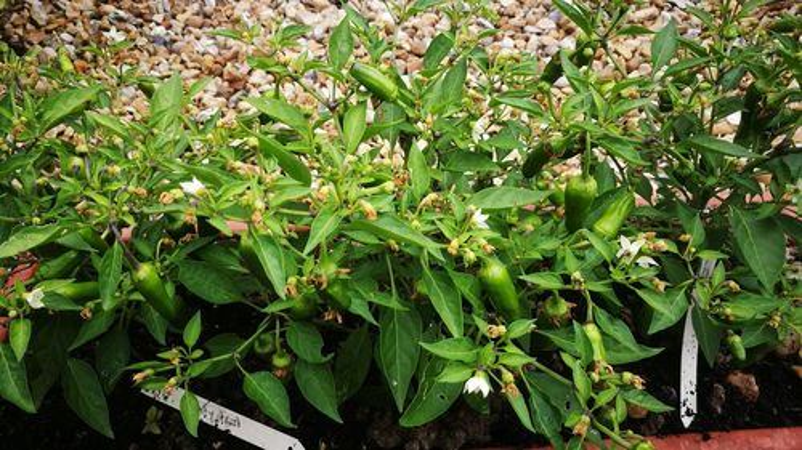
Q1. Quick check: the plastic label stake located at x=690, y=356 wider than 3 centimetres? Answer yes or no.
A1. No.

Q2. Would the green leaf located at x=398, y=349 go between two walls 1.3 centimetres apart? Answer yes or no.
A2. No.

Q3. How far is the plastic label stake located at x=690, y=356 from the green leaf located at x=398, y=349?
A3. ~24.1 centimetres.

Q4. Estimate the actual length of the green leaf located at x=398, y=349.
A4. ~6.6 centimetres.

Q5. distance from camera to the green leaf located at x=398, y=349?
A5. ~79.3 centimetres.

